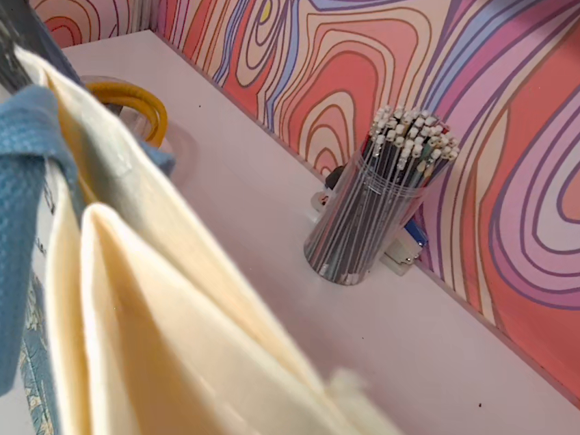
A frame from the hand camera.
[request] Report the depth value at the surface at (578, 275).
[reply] 60.9 cm
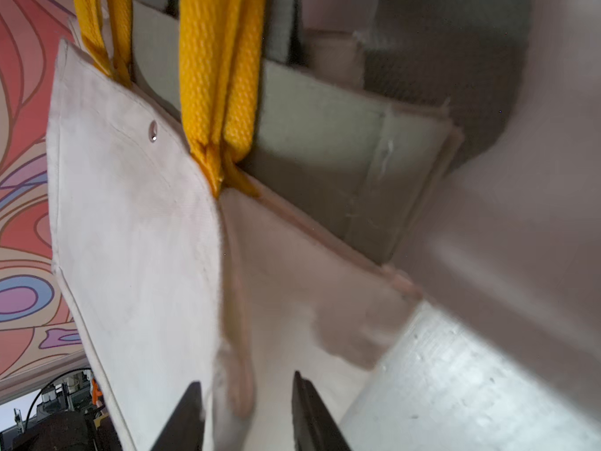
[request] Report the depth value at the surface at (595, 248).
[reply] 8.2 cm
